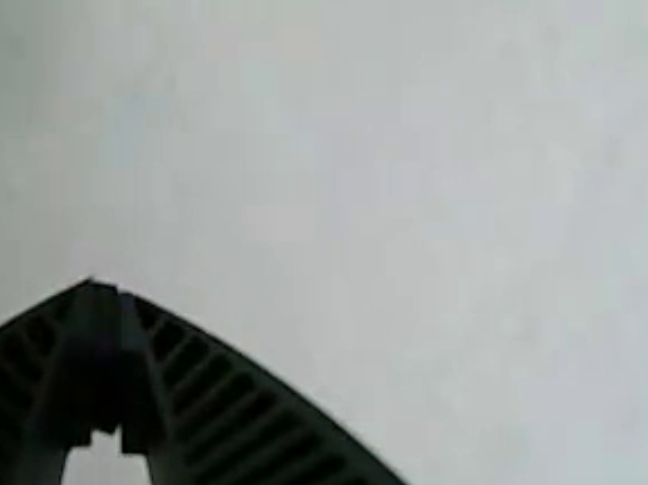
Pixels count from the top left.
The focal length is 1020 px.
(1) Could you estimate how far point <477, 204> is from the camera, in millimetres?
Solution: 152 millimetres.
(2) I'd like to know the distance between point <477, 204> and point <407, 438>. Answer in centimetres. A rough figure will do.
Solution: 4 centimetres.
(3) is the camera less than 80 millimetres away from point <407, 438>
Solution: Nope.
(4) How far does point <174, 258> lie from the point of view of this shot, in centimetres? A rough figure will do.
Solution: 15 centimetres.
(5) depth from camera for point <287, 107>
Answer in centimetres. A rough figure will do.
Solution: 14 centimetres.
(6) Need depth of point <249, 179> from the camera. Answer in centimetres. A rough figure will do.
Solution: 14 centimetres.
